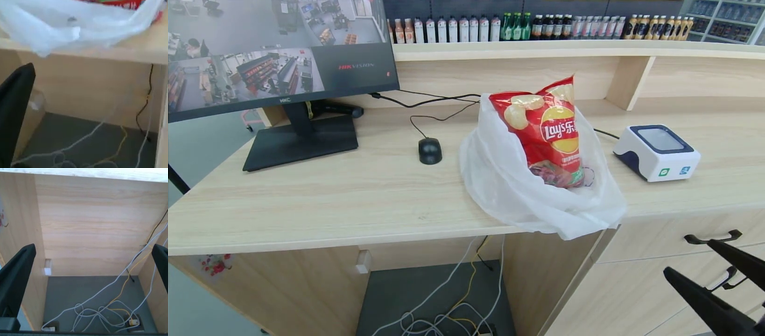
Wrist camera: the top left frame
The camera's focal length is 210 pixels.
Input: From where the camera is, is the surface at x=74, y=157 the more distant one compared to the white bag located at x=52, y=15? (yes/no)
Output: Yes
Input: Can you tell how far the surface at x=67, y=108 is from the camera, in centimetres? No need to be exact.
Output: About 139 cm from the camera.
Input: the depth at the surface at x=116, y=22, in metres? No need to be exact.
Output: Estimated at 0.22 m.
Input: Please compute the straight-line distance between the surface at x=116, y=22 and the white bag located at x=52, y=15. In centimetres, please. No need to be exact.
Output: Around 6 cm.
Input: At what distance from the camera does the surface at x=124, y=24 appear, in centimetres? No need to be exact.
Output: Estimated at 22 cm.
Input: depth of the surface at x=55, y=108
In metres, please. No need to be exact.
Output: That's 1.44 m.
